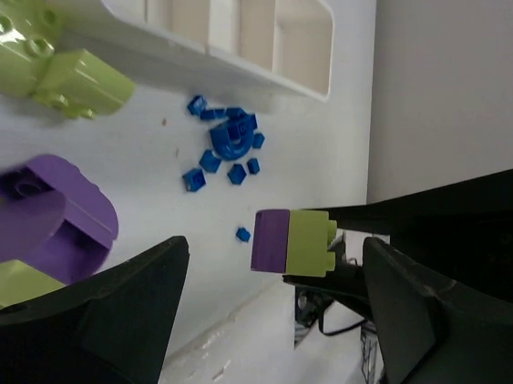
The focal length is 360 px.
What's the spacing between the jaw tips and the purple block located at [271, 221] (cm)?
Answer: 3.0 centimetres.
Follow the gripper's pointing line: does it get within 5 centimetres of the lime-green brick located at [311, 232]? Answer yes or no.
Answer: Yes.
Does the white tray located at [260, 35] lie on the left-hand or right-hand side of the gripper?
Answer: Left.
How far back from the lens is the white tray (cm)?
Answer: 32.7 centimetres.
how much further forward from the gripper tips to the lime-green brick located at [311, 232]
(in cm)
Answer: 1.8 centimetres.
